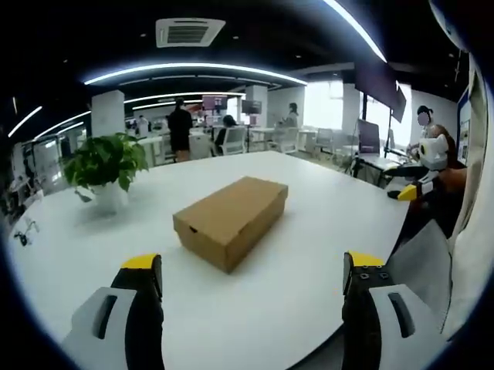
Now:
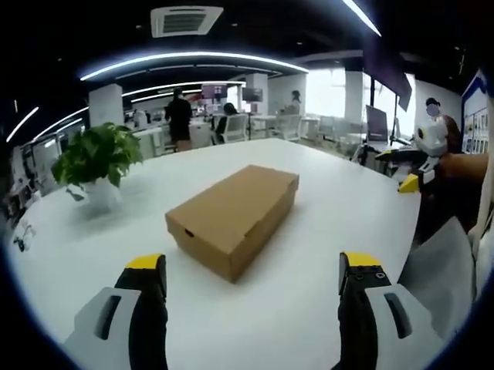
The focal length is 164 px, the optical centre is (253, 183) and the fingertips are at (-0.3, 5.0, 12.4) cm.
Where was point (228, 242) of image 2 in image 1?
[225, 236]
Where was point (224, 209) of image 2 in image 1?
[222, 212]
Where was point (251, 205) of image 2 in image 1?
[245, 209]
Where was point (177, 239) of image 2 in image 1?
[180, 236]
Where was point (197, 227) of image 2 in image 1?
[199, 225]
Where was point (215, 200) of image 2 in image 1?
[215, 204]
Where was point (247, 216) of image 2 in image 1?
[241, 217]
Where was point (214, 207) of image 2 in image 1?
[214, 210]
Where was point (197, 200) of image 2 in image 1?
[200, 205]
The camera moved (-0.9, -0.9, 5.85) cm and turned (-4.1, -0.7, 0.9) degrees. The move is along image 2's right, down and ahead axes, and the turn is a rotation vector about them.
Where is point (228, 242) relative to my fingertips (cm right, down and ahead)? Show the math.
Match in image 1: (225, 236)
Lens distortion: small
With the camera's turn undone = (225, 236) rotated by (4.1, 0.7, -0.9) degrees = (228, 224)
Parallax in y = 224 − 242 = -18 px
Pixels from centre = 224 − 183 = 41 px
Depth = (focal length × move down − pixels from centre × move ahead) ÷ parallax = (164 × (-0.9) − 41 × 5.85) ÷ (-18) = (-147.6 − 239.85) ÷ (-18) = -387.45 ÷ (-18) = 21.5 cm
Right of the camera ≈ -3.4 cm
Down from the camera ≈ 8.2 cm
From the fingertips = (right, down, depth) − fingertips = (-3.4, 8.2, 21.5) − (-0.3, 5.0, 12.4) = (-3.1, 3.2, 9.1) cm
Between the fingers? no
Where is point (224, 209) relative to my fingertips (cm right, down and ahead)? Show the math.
Match in image 1: (222, 212)
Lens distortion: too large to triangulate
Depth ≈ 28.7 cm
Right of the camera = (x − centre x) × depth ÷ focal length = (224 − 253) × 28.7 ÷ 164 = -5.1 cm
Down from the camera = (y − centre y) × depth ÷ focal length = (209 − 183) × 28.7 ÷ 164 = 4.5 cm
From the fingertips = (right, down, depth) − fingertips = (-5.1, 4.5, 28.7) − (-0.3, 5.0, 12.4) = (-4.8, -0.5, 16.3) cm
Between the fingers? no
